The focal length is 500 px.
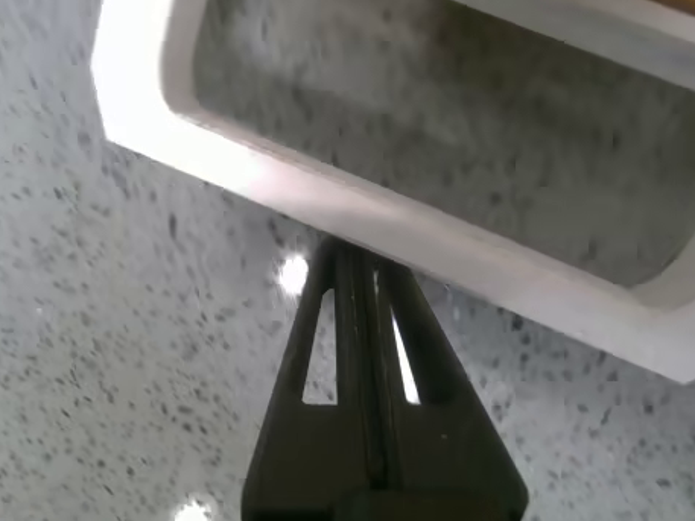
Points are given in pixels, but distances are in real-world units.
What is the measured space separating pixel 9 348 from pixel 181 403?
6.9 centimetres

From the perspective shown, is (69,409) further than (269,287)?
Yes

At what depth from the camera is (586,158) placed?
131mm

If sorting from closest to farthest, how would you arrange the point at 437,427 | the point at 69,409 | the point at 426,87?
the point at 437,427 < the point at 426,87 < the point at 69,409

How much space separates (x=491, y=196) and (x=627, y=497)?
10.2 centimetres

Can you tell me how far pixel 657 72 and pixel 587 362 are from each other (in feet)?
0.254

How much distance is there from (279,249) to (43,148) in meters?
0.083

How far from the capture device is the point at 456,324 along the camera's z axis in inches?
5.79

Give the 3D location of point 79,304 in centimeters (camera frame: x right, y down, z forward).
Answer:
(-9.2, 1.5, 16.4)

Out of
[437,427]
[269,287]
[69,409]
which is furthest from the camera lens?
[69,409]

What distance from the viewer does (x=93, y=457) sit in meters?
0.180

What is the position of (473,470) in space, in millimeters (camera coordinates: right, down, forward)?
(17, 29, 68)

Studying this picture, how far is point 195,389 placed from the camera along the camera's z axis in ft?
0.544

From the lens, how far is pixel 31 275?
16.4 cm

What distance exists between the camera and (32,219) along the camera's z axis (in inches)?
6.23

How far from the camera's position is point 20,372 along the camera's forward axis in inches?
6.90

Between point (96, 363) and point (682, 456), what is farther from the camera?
point (96, 363)

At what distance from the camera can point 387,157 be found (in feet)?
0.452

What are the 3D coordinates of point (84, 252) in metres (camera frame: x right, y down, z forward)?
(-0.087, -0.003, 0.159)

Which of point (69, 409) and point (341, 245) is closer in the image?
point (341, 245)

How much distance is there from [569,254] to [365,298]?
0.234 ft

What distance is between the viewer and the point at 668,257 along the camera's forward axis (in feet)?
0.441

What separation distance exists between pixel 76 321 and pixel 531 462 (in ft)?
0.517
